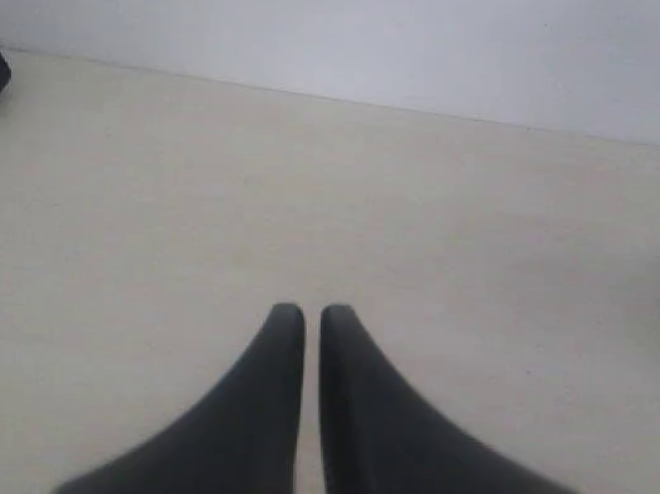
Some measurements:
Query: what's the real distance point (309, 20) to point (306, 413)
Options: 0.885 m | 1.528 m | 0.512 m | 0.297 m
Result: 0.512 m
Query: Which lies at a shorter distance from the camera: point (451, 443) or point (383, 116)?
Options: point (451, 443) | point (383, 116)
Result: point (451, 443)
Query: Is point (306, 413) less than 0.07 m out from the lens?
Options: No | Yes
Result: No
Query: Based on this photo, what's the distance between point (451, 443) and point (40, 56)?
Options: 0.336 m | 0.632 m
Result: 0.632 m
Query: Determine the distance from point (282, 94) to point (659, 80).
Options: 0.125 m | 0.217 m | 0.648 m | 0.375 m
Result: 0.375 m
Query: Depth to point (40, 56), please.
Options: 0.591 m | 0.317 m
Result: 0.591 m
Query: In this image, is point (309, 20) over 0.4 m away from the camera?
Options: Yes | No
Result: Yes
Query: Tell me how far into the scene point (659, 80) sits, measured from the camera.
Options: 0.350 m | 0.612 m
Result: 0.612 m
